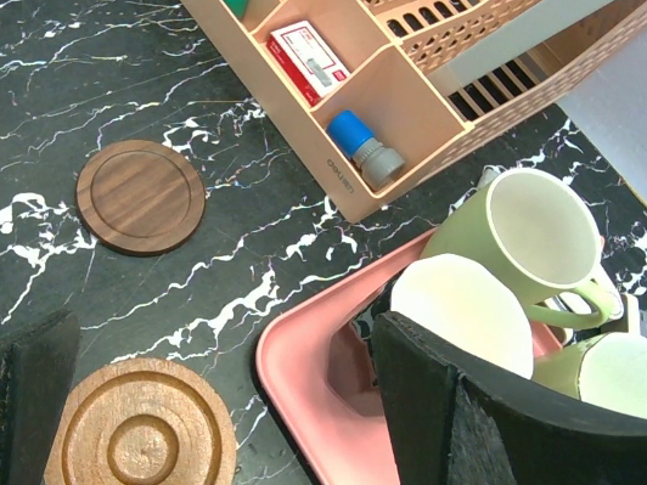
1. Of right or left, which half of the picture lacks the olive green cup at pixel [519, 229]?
left
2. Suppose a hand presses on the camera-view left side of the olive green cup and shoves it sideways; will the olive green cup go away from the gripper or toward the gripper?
away from the gripper
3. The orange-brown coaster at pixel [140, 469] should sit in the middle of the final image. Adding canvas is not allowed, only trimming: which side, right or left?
right
